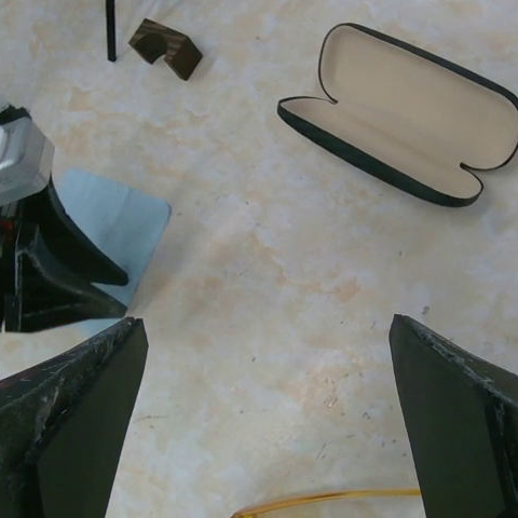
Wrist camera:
Which way is the light blue cloth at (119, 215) from the gripper, left or right? Use a full sentence.
To bring the tool in line with the light blue cloth, nudge it left.

Along the line the hand is pointing, how far ahead of the fingertips does the light blue cloth lie? [cm] Use a full sentence.
The approach-axis offset between the TCP and the light blue cloth is 23.2 cm.

